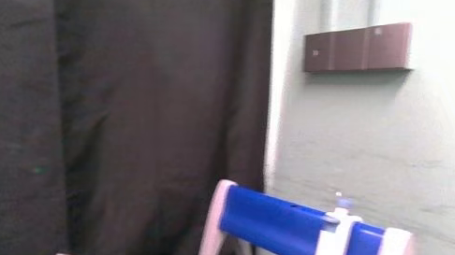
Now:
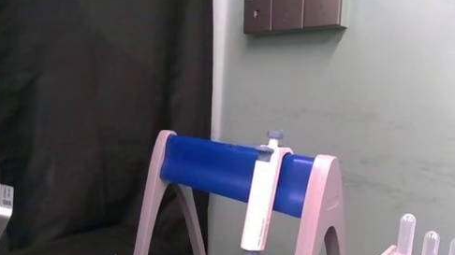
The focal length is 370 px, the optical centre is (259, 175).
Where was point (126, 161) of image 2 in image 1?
[182, 196]
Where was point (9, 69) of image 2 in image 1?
[81, 112]
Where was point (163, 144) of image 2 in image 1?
[222, 194]
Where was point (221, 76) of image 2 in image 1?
[277, 111]
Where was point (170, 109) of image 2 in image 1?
[227, 145]
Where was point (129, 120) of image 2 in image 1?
[187, 157]
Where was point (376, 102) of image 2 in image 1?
[443, 149]
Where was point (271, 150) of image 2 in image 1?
[338, 221]
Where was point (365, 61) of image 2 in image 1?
[432, 105]
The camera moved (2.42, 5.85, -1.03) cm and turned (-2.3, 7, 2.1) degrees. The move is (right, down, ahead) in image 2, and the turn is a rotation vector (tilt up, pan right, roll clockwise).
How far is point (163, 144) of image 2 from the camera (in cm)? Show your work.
In image 1: (222, 194)
Lens distortion: small
With the camera's turn undone = (222, 194) rotated by (2.3, -7, -2.1) degrees = (176, 182)
Parallax in y = 182 - 144 = 38 px
Pixels from centre = 182 - 175 = 7 px
Depth = (focal length * move down - pixels from centre * move ahead) / parallax = (370 * 5.85 - 7 * (-1.03)) / 38 = (2164.5 - (-7.21)) / 38 = 2171.71 / 38 = 57.2 cm
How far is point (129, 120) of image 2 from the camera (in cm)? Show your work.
In image 1: (187, 157)
Lens distortion: small
With the camera's turn undone = (187, 157) rotated by (2.3, -7, -2.1) degrees = (138, 145)
Parallax in y = 145 - 120 = 25 px
Pixels from centre = 145 - 175 = -30 px
Depth = (focal length * move down - pixels from centre * move ahead) / parallax = (370 * 5.85 - (-30) * (-1.03)) / 25 = (2164.5 - 30.9) / 25 = 2133.6 / 25 = 85.3 cm
